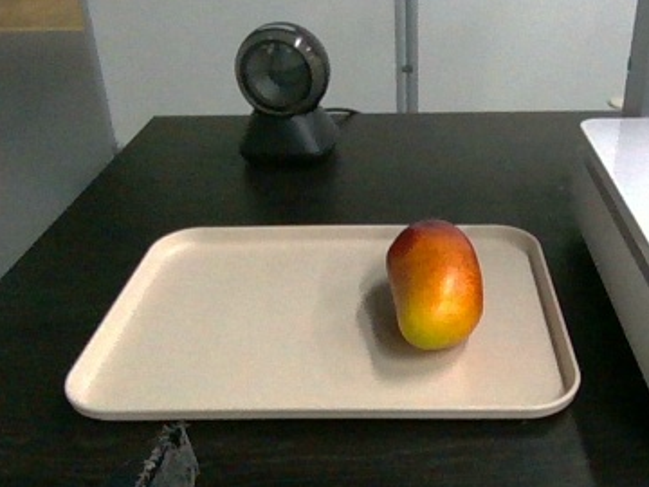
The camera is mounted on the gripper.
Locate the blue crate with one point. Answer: I can't see the blue crate here.
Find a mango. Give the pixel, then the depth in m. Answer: (437, 284), 0.436 m
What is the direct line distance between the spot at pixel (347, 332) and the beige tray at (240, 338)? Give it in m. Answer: 0.070 m
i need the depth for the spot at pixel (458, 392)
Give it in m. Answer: 0.420 m
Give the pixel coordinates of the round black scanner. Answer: (287, 92)
